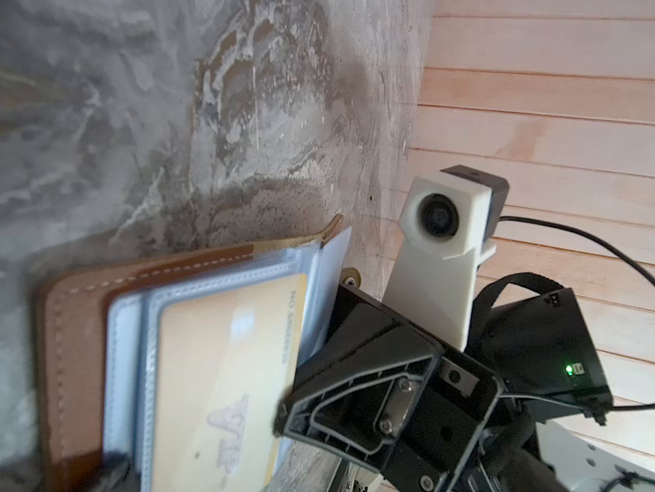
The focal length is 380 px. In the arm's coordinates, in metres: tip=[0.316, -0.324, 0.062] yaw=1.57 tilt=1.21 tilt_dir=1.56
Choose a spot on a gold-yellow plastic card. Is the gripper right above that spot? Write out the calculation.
Gold-yellow plastic card: at (218, 377)
Going straight down, the gripper lands at: (189, 431)
Gap right in the picture: about 0.012 m
Gap up in the picture: about 0.009 m
Picture right, in the arm's axes = (cos(yaw), sin(yaw)) = (cos(1.57), sin(1.57)) = (0.001, 1.000)
Picture up, in the arm's axes = (-sin(yaw), cos(yaw)) = (-1.000, 0.001)
Move = gap right * picture right + gap up * picture up = 0.012 * (0.001, 1.000) + 0.009 * (-1.000, 0.001) = (-0.009, 0.012) m
Goal = tip + move = (0.316, -0.324) + (-0.009, 0.012) = (0.307, -0.312) m
Distance to move = sqrt((-0.009)^2 + 0.012^2) = 0.015 m
Lined up (within 0.02 m)? 0.015 < 0.02, so yes
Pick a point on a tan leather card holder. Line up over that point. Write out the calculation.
Tan leather card holder: at (73, 366)
Going straight down, the gripper lands at: (189, 431)
Gap right in the picture: about -0.018 m
Gap up in the picture: about 0.036 m
Picture right, in the arm's axes = (cos(yaw), sin(yaw)) = (cos(1.57), sin(1.57)) = (0.001, 1.000)
Picture up, in the arm's axes = (-sin(yaw), cos(yaw)) = (-1.000, 0.001)
Move = gap right * picture right + gap up * picture up = -0.018 * (0.001, 1.000) + 0.036 * (-1.000, 0.001) = (-0.036, -0.018) m
Goal = tip + move = (0.316, -0.324) + (-0.036, -0.018) = (0.280, -0.342) m
Distance to move = sqrt((-0.036)^2 + (-0.018)^2) = 0.040 m
Lined up before moving (within 0.02 m)? 0.040 >= 0.02, so no
